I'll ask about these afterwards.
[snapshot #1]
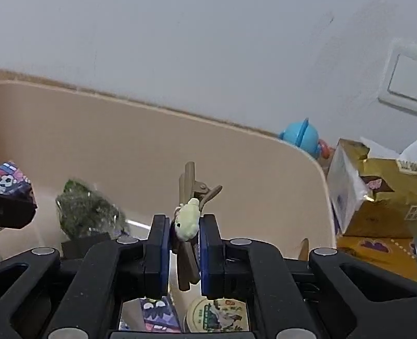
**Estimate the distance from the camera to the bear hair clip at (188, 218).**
Roughly 137 mm from the viewpoint.

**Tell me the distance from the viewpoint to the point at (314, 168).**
260 mm from the camera.

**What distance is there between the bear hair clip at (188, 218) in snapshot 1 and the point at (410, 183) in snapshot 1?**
roughly 310 mm

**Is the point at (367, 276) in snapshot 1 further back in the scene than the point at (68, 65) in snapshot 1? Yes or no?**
no

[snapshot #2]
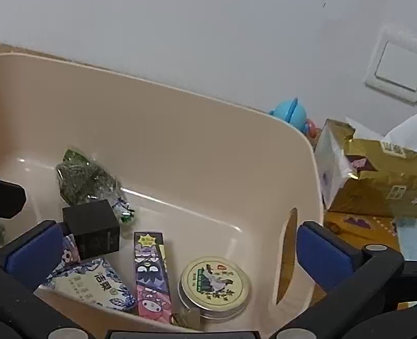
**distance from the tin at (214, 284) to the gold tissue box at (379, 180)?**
They're about 212 mm apart.

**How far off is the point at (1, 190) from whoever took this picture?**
That's 170 mm.

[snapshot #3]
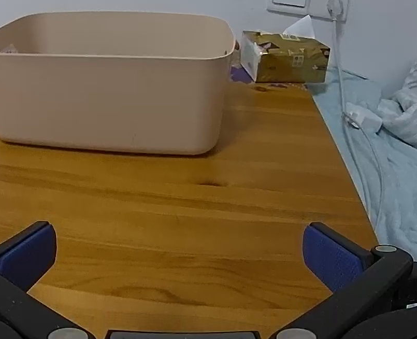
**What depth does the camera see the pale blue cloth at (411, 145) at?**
Maybe 611 mm.

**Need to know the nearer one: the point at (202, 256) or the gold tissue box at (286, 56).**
The point at (202, 256) is closer to the camera.

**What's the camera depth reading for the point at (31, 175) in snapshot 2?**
The camera is 359 mm from the point at (31, 175) in snapshot 2.

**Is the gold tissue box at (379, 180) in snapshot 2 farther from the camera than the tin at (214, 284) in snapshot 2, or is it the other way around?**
The gold tissue box sits farther back.

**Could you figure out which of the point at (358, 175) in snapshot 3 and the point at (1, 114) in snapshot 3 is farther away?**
I think the point at (358, 175) in snapshot 3.

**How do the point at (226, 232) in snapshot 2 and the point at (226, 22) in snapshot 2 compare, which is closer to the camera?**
The point at (226, 232) in snapshot 2.

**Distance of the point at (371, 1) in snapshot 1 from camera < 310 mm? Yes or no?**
no

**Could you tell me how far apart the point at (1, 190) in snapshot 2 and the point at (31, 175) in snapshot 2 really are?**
I'd say 204 mm.

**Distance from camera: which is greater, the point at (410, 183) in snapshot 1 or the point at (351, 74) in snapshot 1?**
Looks like the point at (351, 74) in snapshot 1.

